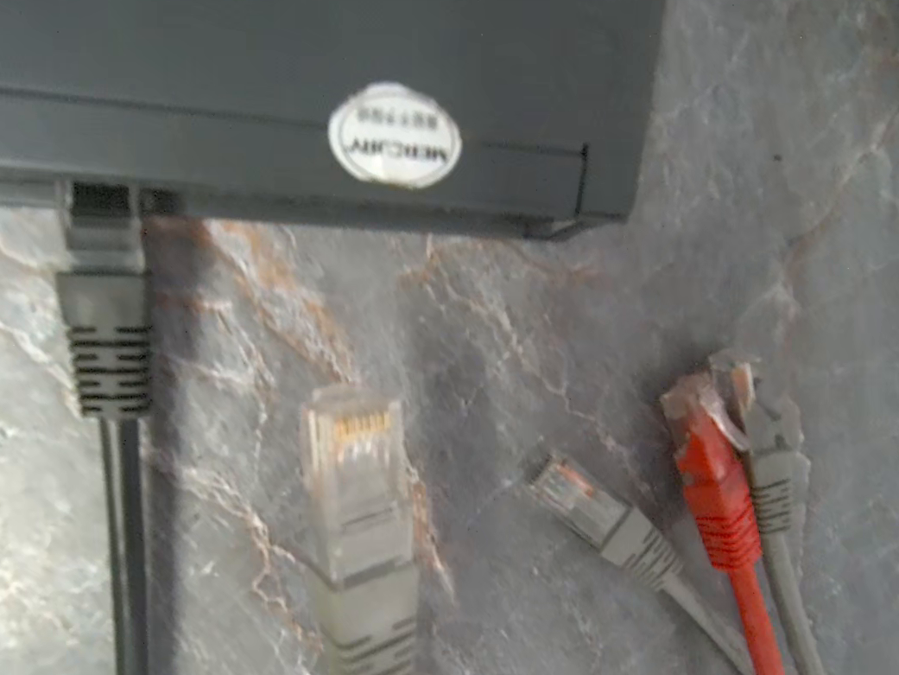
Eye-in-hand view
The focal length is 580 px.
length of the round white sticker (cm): 2
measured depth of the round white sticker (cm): 9
